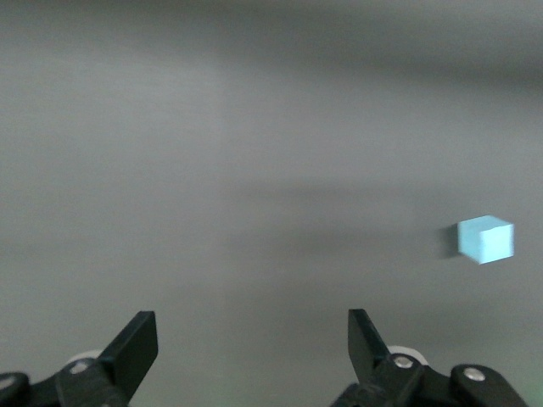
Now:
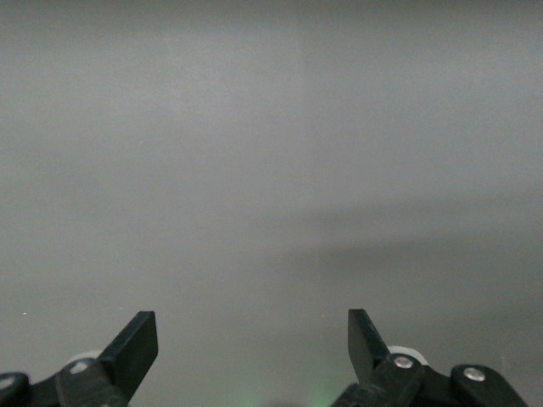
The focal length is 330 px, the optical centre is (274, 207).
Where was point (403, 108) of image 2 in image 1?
[317, 166]
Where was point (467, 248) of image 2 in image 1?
[366, 301]
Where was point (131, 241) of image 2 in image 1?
[21, 270]
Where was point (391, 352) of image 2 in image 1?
on the gripper
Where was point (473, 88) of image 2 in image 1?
[385, 155]
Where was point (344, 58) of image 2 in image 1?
[262, 110]
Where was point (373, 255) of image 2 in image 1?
[277, 302]
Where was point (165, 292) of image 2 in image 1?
[57, 325]
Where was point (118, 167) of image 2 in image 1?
[8, 192]
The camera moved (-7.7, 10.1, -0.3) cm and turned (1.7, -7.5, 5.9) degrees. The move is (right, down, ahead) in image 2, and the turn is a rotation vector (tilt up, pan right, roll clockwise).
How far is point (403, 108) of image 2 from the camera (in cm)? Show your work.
Match in image 1: (317, 166)
Lens distortion: small
Corrected for the turn = (317, 166) rotated by (-1.7, 7.5, -5.9) degrees = (358, 168)
Parallax in y = 168 - 108 = 60 px
Pixels from centre = 168 - 207 = -39 px
Depth = (focal length * move down - pixels from centre * move ahead) / parallax = (330 * 10.1 - (-39) * (-0.3)) / 60 = (3333 - 11.7) / 60 = 3321.3 / 60 = 55.4 cm
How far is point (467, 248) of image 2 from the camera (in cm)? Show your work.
Match in image 1: (366, 301)
Lens distortion: small
Corrected for the turn = (366, 301) rotated by (-1.7, 7.5, -5.9) degrees = (426, 304)
Parallax in y = 304 - 248 = 56 px
Pixels from centre = 304 - 207 = 97 px
Depth = (focal length * move down - pixels from centre * move ahead) / parallax = (330 * 10.1 - 97 * (-0.3)) / 56 = (3333 - (-29.1)) / 56 = 3362.1 / 56 = 60.0 cm
